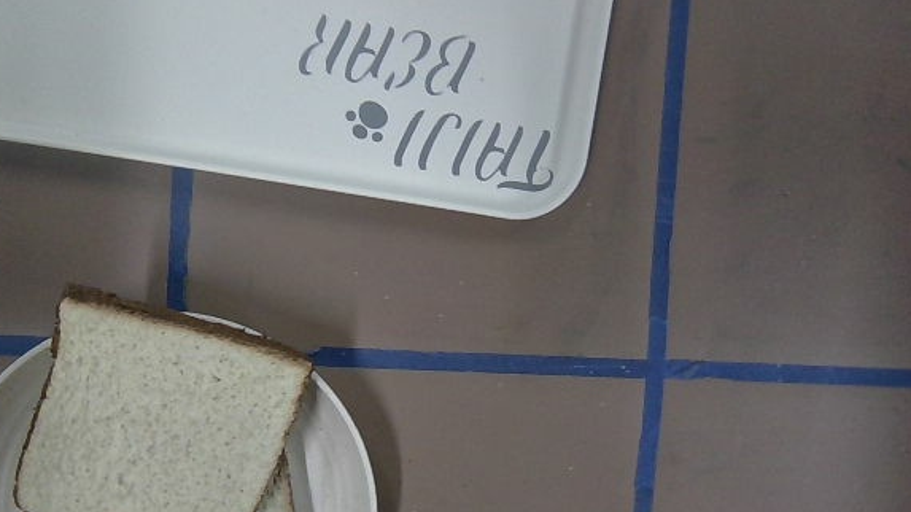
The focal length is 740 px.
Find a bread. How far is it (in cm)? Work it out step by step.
Location: (166, 414)
Opposite edges: (32, 427), (263, 491)
Size in pixels = sqrt((263 - 32)^2 + (491 - 427)^2) = 240 px
Physical size ≈ 10.1 cm
Distance from the camera = focal length * physical size / size in pixels = 740 * 10.1 / 240 = 31.1 cm
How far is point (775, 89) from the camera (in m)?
0.38
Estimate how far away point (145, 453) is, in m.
0.32
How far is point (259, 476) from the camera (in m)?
0.33
